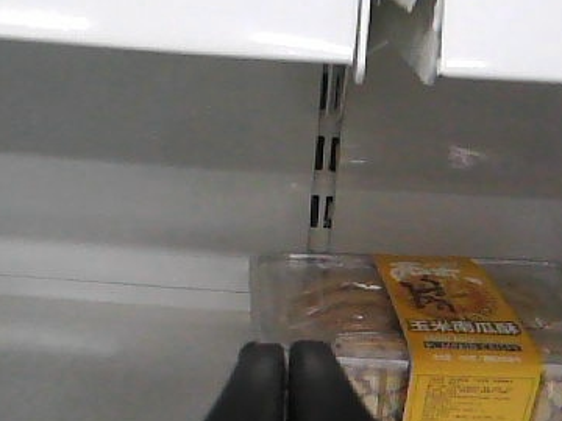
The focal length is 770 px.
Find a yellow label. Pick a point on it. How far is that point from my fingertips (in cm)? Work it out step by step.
Where the fingertips would meet: pixel (282, 397), depth ~ 12.0 cm
Yellow label: pixel (475, 359), depth ~ 41.2 cm
Ahead = object depth - fingertip depth = 41.2 - 12.0 = 29.2 cm
Right of the fingertips ~ 10.3 cm
Down from the fingertips ~ 5.3 cm
Distance = sqrt(ahead**2 + right**2 + down**2) = sqrt(29.2**2 + 10.3**2 + 5.3**2) = 31.4 cm
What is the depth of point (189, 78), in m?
0.590
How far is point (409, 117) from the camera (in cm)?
58.6
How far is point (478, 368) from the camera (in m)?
0.412
